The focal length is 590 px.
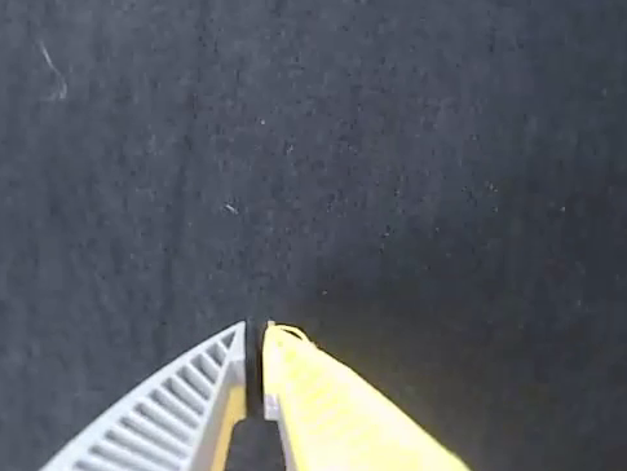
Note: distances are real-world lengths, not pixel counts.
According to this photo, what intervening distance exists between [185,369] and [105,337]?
3.8 centimetres

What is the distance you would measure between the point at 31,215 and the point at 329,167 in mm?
71

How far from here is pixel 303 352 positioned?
0.116 m

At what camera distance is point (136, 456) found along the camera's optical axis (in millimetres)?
87

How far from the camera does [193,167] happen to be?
0.136 m

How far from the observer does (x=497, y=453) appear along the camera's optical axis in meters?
0.140

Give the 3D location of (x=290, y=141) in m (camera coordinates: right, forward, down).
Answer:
(-0.005, 0.136, -0.022)

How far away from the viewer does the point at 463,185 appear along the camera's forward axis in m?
0.137

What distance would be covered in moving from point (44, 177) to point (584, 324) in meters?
0.130

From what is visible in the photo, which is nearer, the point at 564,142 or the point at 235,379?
the point at 235,379

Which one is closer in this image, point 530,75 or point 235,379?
point 235,379

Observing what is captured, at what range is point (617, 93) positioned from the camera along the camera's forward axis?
138mm

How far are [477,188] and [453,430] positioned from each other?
0.057 metres

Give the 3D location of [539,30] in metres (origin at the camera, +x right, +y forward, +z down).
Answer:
(0.051, 0.138, -0.046)

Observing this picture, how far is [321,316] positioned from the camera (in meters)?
0.137

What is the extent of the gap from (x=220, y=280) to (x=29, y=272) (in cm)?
4.5

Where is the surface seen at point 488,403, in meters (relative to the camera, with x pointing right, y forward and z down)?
(0.041, 0.139, 0.039)

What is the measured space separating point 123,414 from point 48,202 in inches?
2.50

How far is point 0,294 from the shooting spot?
0.445ft

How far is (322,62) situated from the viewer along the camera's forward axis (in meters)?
0.136
